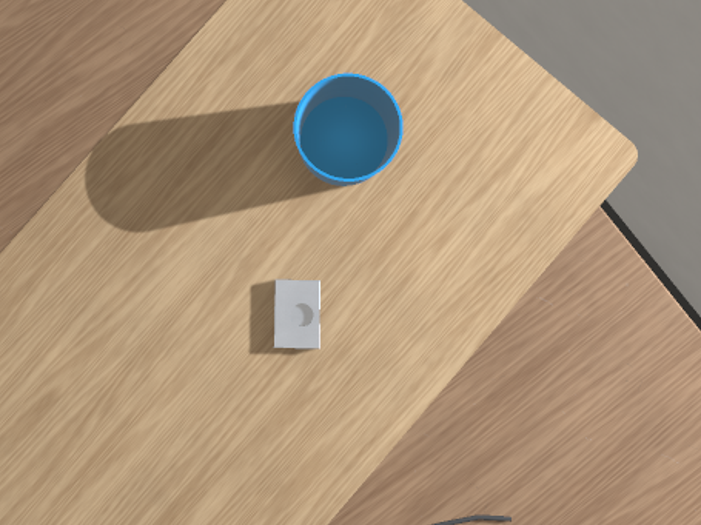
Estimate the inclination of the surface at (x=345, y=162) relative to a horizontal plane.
0 deg.
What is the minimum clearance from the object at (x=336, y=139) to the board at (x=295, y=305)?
8.7 centimetres.
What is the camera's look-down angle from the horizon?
87 deg.
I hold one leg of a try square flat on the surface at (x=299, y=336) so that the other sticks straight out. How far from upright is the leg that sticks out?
0 deg.
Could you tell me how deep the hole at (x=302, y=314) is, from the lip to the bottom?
0.4 centimetres.
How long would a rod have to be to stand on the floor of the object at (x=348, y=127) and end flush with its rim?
7.6 centimetres.
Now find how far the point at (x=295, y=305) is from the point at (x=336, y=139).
15.4 centimetres.
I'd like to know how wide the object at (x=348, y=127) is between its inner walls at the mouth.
8.6 centimetres.
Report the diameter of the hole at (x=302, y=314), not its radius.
2.0 centimetres.
